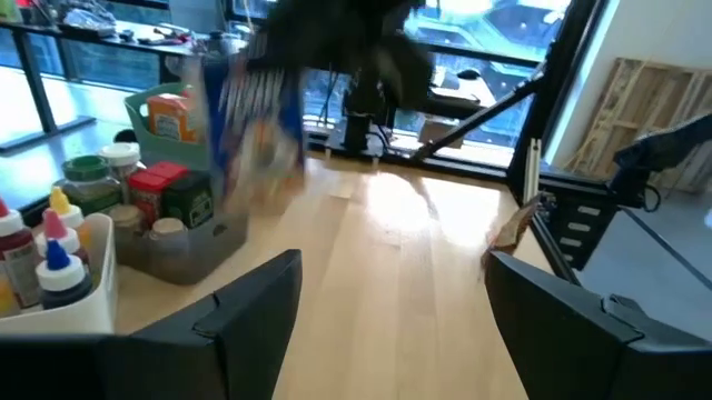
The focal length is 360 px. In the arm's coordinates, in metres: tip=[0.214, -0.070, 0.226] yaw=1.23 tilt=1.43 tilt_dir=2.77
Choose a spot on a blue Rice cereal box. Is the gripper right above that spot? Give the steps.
Blue Rice cereal box: pixel (253, 98)
Where the gripper would land: below the image
Offset right in the image: about -0.089 m
Offset up in the image: about 0.180 m
Image right, in the arm's axes = (cos(yaw), sin(yaw)) = (cos(1.23), sin(1.23)) = (0.334, 0.942)
Image up, in the arm's axes = (-sin(yaw), cos(yaw)) = (-0.942, 0.334)
Move = offset right * image right + offset up * image up = -0.089 * (0.334, 0.942) + 0.180 * (-0.942, 0.334) = (-0.199, -0.024) m
New position = tip + move = (0.214, -0.070) + (-0.199, -0.024) = (0.015, -0.094) m
Distance to move = sqrt((-0.199)^2 + (-0.024)^2) = 0.200 m
Lined up (within 0.02 m)? 0.200 >= 0.02, so no
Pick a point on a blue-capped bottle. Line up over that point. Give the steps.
Blue-capped bottle: pixel (62, 277)
Where the gripper would land: below the image
Offset right in the image: about -0.218 m
Offset up in the image: about 0.129 m
Image right, in the arm's axes = (cos(yaw), sin(yaw)) = (cos(1.23), sin(1.23)) = (0.334, 0.942)
Image up, in the arm's axes = (-sin(yaw), cos(yaw)) = (-0.942, 0.334)
Move = offset right * image right + offset up * image up = -0.218 * (0.334, 0.942) + 0.129 * (-0.942, 0.334) = (-0.194, -0.162) m
New position = tip + move = (0.214, -0.070) + (-0.194, -0.162) = (0.020, -0.232) m
Distance to move = sqrt((-0.194)^2 + (-0.162)^2) = 0.253 m
Lined up before moving (within 0.02 m)? 0.253 >= 0.02, so no
